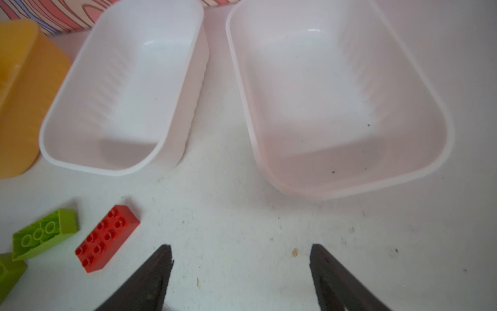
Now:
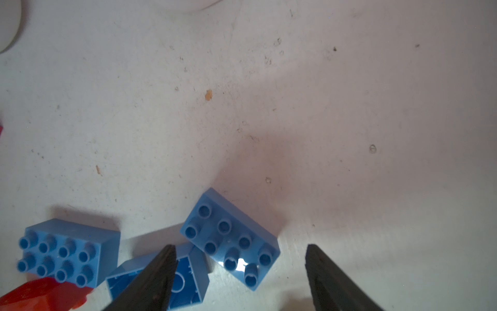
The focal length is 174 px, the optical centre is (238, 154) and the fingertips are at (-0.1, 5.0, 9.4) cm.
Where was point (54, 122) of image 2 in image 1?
[177, 232]
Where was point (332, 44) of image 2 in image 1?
[394, 246]
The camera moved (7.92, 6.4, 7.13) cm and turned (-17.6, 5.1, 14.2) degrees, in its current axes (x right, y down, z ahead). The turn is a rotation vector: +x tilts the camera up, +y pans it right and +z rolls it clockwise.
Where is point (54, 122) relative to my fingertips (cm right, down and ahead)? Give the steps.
In image 1: (177, 232)
Lens distortion: small
Corrected for the turn = (177, 232) rotated by (17.6, -5.1, -14.2) degrees = (179, 189)
Parallax in x = 179 - 54 = 125 px
Pixels from centre = 179 - 238 = -59 px
Depth = (focal length · move right - pixels from centre · move ahead) / parallax = (174 · 7.92 - (-59) · 7.13) / 125 = (1378.08 - (-420.67)) / 125 = 1798.75 / 125 = 14.4 cm
Right of the camera ≈ -15.2 cm
Down from the camera ≈ -2.5 cm
Offset = (right, down, depth) - fingertips = (-15.2, -2.5, 14.4) - (-0.1, 5.0, 9.4) = (-15.1, -7.5, 5.0) cm
Between the fingers? no
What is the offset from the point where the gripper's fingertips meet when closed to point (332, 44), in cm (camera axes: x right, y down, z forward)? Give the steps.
In image 1: (394, 246)
Lens distortion: small, but non-square pixels can throw off triangulation
Estimated depth ≈ 12.6 cm
Right of the camera ≈ 6.8 cm
Down from the camera ≈ -7.5 cm
Offset = (right, down, depth) - fingertips = (6.8, -7.5, 12.6) - (-0.1, 5.0, 9.4) = (6.9, -12.5, 3.2) cm
Between the fingers? no
